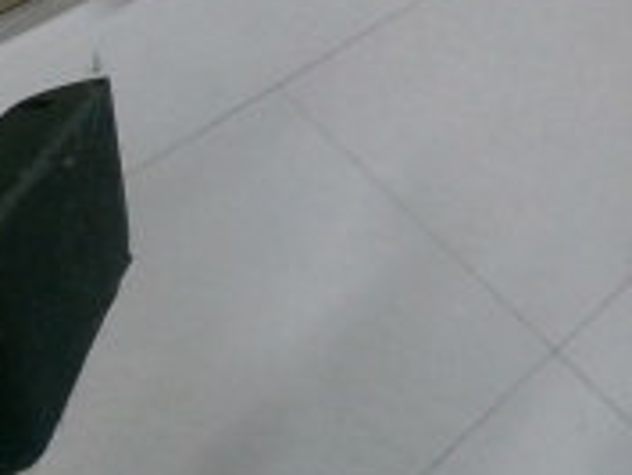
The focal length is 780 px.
For the log: distance between the spot at (212,373) and the spot at (437,441)? In cm, please.
Answer: approximately 4.6cm
Depth reading at the spot at (508,258)? In cm, please.
Answer: approximately 17.0cm
is the spot at (212,423) more distant from the lens than the spot at (148,187)
Answer yes or no.
Answer: no
